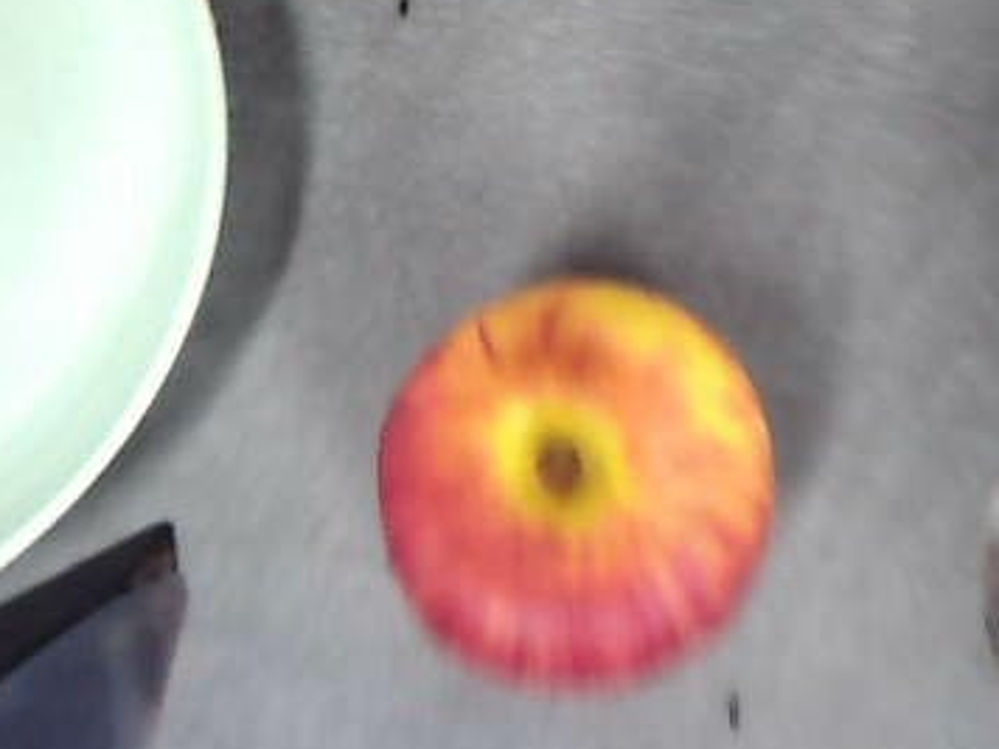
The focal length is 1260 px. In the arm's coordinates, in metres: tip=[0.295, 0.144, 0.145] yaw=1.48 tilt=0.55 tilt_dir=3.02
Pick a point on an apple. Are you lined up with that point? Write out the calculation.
Apple: pixel (576, 447)
Where the gripper would land: (582, 555)
Offset right in the image ≈ -0.001 m
Offset up in the image ≈ 0.018 m
Image right, in the arm's axes = (cos(yaw), sin(yaw)) = (cos(1.48), sin(1.48)) = (0.091, 0.996)
Image up, in the arm's axes = (-sin(yaw), cos(yaw)) = (-0.996, 0.091)
Move = offset right * image right + offset up * image up = -0.001 * (0.091, 0.996) + 0.018 * (-0.996, 0.091) = (-0.018, 0.001) m
Target = tip + move = (0.295, 0.144) + (-0.018, 0.001) = (0.277, 0.145) m
Length of the move = sqrt((-0.018)^2 + 0.001^2) = 0.018 m
Lined up (within 0.02 m)? 0.018 < 0.02, so yes
